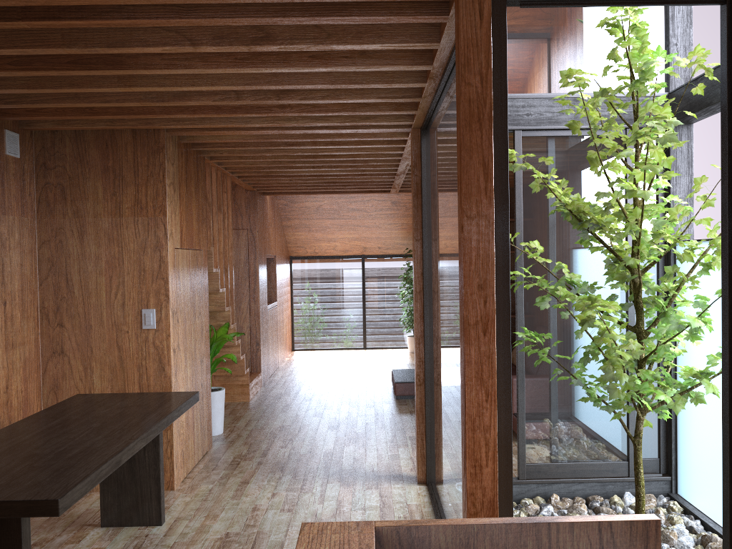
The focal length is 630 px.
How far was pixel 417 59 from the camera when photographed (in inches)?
108

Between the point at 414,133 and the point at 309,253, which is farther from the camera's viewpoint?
the point at 309,253

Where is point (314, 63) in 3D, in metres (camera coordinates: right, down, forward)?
(-0.27, -0.93, 2.75)

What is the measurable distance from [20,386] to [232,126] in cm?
202

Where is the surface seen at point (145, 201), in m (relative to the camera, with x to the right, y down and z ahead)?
(-1.47, -0.48, 4.02)

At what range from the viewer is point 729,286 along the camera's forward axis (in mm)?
2068

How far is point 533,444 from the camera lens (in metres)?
4.14

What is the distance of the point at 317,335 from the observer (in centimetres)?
1045

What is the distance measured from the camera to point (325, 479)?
4.23 metres

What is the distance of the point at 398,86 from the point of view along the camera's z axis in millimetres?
3066

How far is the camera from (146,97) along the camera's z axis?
10.8 feet

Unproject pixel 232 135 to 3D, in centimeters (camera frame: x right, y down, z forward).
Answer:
(-98, -98, 434)

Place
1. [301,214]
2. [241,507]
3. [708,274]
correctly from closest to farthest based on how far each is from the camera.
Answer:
[708,274], [241,507], [301,214]

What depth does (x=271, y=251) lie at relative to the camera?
836cm

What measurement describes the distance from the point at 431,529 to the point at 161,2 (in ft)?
5.85

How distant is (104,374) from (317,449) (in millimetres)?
1701

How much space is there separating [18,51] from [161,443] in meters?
2.11

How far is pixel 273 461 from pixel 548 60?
132 inches

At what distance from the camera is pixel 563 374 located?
4132mm

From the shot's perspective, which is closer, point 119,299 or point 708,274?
point 708,274

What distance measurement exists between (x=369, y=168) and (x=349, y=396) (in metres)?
2.52

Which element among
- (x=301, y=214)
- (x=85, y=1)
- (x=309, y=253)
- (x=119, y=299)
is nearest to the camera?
(x=85, y=1)
